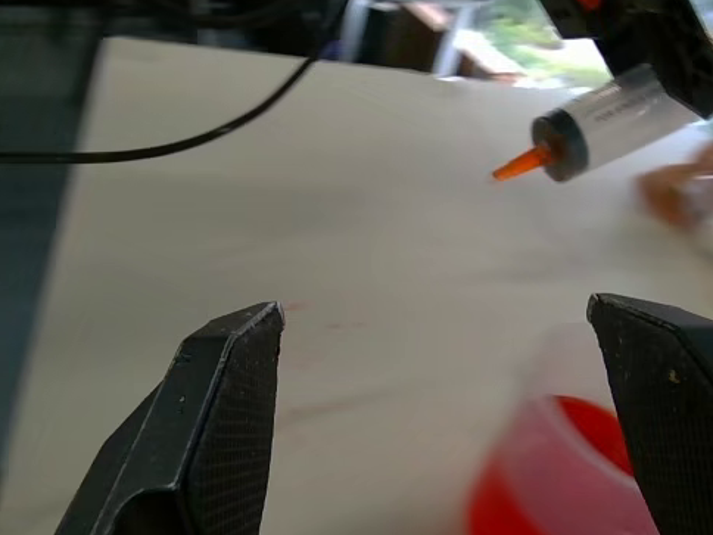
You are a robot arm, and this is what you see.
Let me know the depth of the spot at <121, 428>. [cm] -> Approximately 6.6 cm
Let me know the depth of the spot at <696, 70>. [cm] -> Approximately 24.6 cm
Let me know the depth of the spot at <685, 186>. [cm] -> Approximately 52.1 cm
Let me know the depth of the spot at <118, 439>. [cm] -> Approximately 6.4 cm
